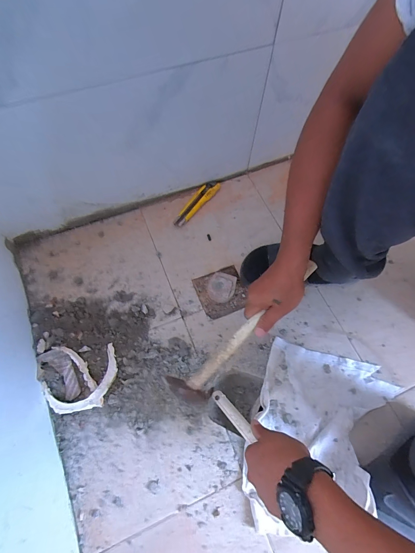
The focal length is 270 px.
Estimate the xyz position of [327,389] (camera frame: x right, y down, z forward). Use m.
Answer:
(0.227, 0.214, 0.515)

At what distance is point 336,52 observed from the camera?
0.528m

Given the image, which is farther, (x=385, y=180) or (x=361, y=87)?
(x=361, y=87)

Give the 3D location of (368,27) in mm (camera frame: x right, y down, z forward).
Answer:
(160, -249, 271)

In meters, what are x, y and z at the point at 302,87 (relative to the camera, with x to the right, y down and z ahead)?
(0.197, -0.393, 0.564)

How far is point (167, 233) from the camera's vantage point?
653 millimetres

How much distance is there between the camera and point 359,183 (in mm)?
278

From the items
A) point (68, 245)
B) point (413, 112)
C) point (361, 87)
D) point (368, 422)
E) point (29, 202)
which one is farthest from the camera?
point (68, 245)

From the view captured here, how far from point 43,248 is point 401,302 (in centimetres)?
82.3

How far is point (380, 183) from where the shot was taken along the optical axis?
259 millimetres

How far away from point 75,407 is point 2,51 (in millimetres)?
533

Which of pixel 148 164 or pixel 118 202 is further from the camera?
pixel 118 202

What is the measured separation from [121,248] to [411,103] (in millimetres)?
571

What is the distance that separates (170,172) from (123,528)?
0.672 metres

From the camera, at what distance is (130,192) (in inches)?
25.05

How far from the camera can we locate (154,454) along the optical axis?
0.473 m

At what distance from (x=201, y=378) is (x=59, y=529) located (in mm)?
295

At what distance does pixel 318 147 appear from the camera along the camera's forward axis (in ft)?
1.135

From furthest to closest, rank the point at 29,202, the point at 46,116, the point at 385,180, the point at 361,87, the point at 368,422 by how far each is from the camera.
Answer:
the point at 29,202 > the point at 368,422 > the point at 46,116 > the point at 361,87 > the point at 385,180

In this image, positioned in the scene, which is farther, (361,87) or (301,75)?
(301,75)

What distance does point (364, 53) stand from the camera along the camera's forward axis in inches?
10.58

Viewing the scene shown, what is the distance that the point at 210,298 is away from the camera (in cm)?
58.3

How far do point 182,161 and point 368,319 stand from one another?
532mm
